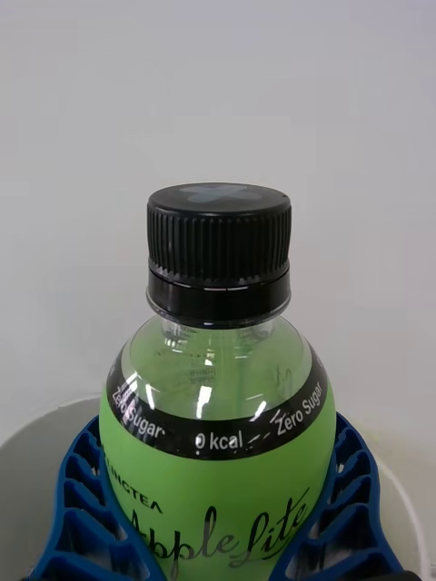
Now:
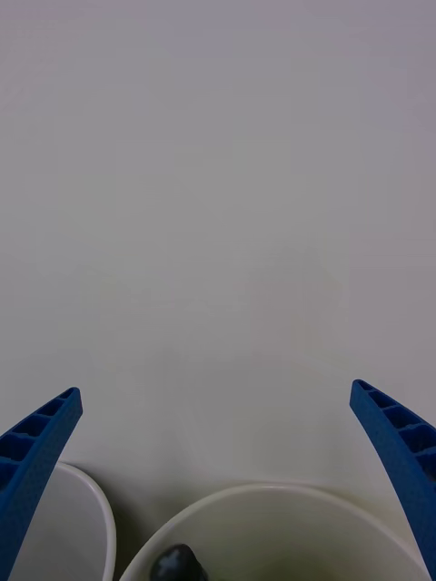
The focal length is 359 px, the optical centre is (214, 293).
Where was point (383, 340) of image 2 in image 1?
[373, 322]
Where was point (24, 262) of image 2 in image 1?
[100, 253]
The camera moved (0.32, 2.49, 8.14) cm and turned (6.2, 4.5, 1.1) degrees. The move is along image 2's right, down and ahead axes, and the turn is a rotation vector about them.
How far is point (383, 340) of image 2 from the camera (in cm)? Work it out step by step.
Match in image 1: (373, 322)
Lens distortion: small
Corrected for the turn = (373, 322) rotated by (-6.2, -4.5, -1.1) degrees = (343, 357)
Shift in x = 343 - 383 = -40 px
Pixels from centre = 343 - 214 = 129 px
Depth = (focal length × move right - pixels from centre × move ahead) / shift = (359 × 0.32 - 129 × 8.14) / (-40) = (114.88 - 1050.06) / (-40) = -935.18 / (-40) = 23.4 cm
